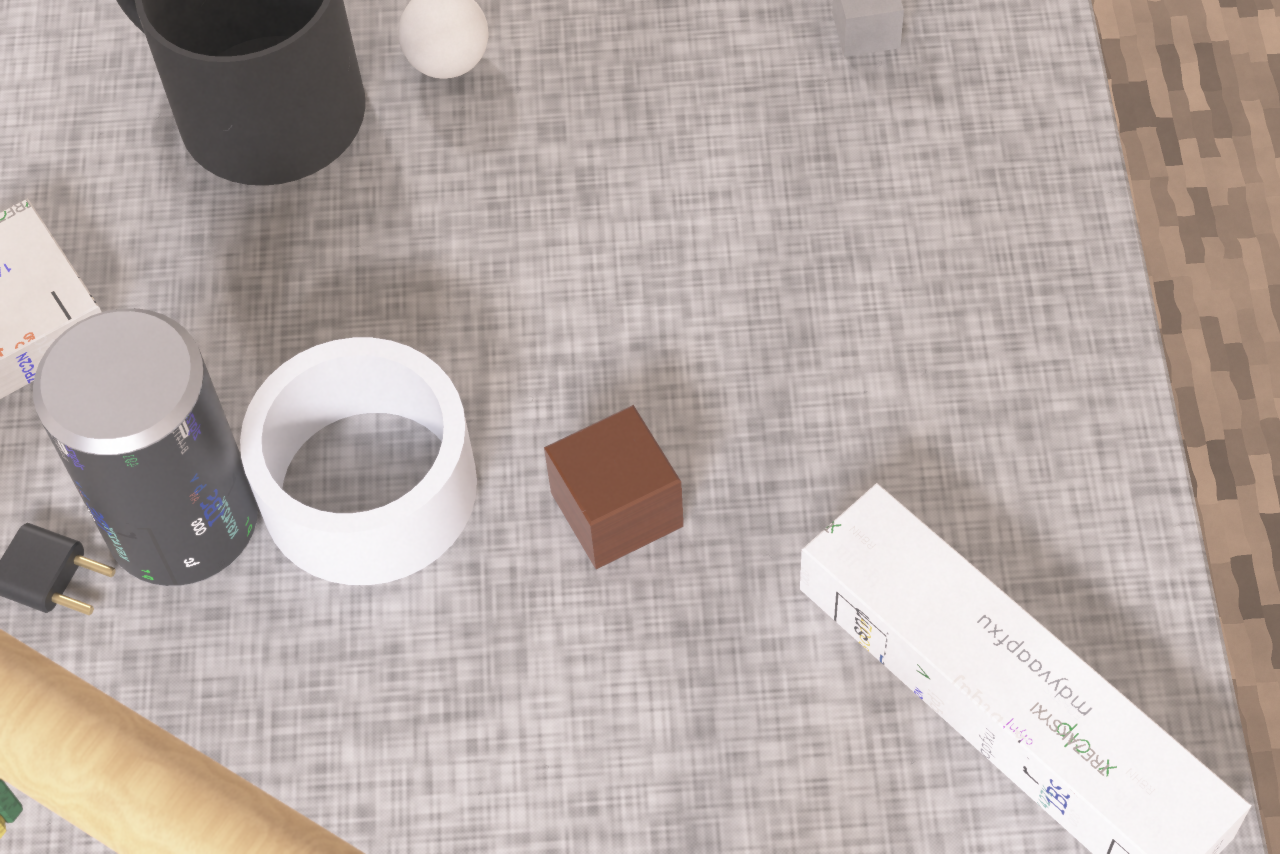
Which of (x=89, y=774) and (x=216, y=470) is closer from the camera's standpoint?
(x=89, y=774)

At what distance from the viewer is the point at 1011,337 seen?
1007mm

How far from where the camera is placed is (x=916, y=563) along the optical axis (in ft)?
2.988

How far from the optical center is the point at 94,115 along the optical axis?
1.091 m

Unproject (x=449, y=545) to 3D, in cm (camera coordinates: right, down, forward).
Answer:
(-8.1, 5.0, 96.5)

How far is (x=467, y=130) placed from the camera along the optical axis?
1.078 meters

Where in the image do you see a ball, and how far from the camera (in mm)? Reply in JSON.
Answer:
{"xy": [443, 36], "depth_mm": 1060}

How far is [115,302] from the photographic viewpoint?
3.400 ft

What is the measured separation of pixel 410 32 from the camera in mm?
1065

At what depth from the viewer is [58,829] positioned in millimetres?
909

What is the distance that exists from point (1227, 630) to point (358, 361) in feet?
3.668

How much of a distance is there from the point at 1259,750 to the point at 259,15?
1103 mm

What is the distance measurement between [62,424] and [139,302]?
18.3 centimetres

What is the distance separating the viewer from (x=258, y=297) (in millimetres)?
1035

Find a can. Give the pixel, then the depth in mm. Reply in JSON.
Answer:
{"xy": [147, 445], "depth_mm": 860}

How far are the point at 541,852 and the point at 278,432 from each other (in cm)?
21.4

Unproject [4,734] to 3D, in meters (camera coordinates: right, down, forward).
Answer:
(-0.137, 0.066, 0.488)

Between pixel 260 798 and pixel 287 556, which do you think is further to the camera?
pixel 287 556

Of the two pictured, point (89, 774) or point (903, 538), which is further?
point (903, 538)
